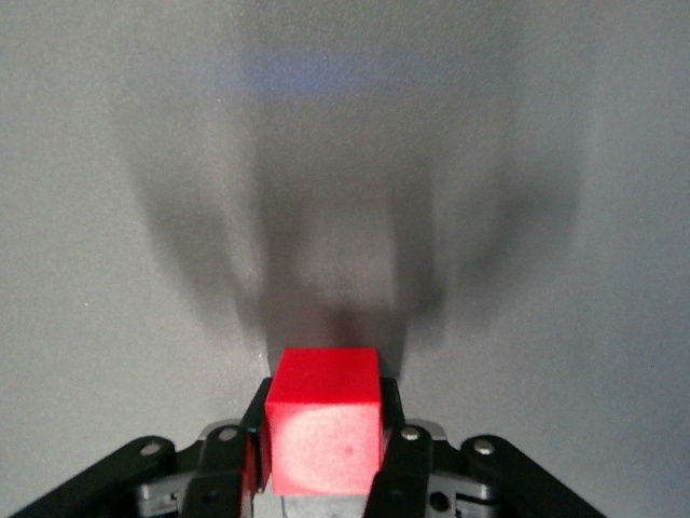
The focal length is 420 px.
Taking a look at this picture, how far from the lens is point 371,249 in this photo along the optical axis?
0.457 ft

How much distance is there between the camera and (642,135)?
0.421 feet

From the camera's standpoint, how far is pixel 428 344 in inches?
6.09

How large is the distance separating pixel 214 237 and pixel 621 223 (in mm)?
136

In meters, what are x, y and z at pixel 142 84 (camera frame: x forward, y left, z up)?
(0.116, 0.058, 0.049)

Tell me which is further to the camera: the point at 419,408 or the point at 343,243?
the point at 419,408

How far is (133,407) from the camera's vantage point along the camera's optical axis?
15.9 centimetres

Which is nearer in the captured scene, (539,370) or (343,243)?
(343,243)

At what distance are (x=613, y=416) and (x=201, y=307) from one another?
6.73 inches

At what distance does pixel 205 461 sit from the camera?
0.334ft

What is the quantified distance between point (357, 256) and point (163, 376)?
0.281 ft

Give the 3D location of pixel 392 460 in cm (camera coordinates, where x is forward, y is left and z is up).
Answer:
(10.1, -1.1, -4.9)

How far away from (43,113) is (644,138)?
17.9 centimetres

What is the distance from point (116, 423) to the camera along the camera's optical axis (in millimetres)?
162

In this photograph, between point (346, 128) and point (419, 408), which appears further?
point (419, 408)

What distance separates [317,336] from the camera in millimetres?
151

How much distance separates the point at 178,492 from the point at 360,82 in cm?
12.0

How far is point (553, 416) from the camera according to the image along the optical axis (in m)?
0.170

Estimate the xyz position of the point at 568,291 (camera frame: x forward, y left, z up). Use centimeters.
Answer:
(14.9, -7.9, -1.1)

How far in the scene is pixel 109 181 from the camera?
0.126 meters

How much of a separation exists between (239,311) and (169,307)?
24 millimetres

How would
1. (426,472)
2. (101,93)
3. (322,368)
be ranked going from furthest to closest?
(322,368)
(101,93)
(426,472)

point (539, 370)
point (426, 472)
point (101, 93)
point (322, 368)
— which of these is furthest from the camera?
point (539, 370)
